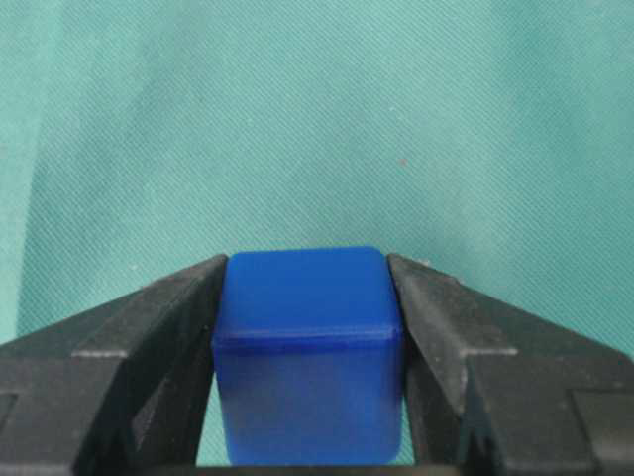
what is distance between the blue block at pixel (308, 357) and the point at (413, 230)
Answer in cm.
9.0 centimetres
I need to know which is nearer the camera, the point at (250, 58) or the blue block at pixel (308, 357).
the blue block at pixel (308, 357)
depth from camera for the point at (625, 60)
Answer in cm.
21.7 centimetres
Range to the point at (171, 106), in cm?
21.4 centimetres
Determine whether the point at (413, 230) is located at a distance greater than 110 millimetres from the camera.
yep
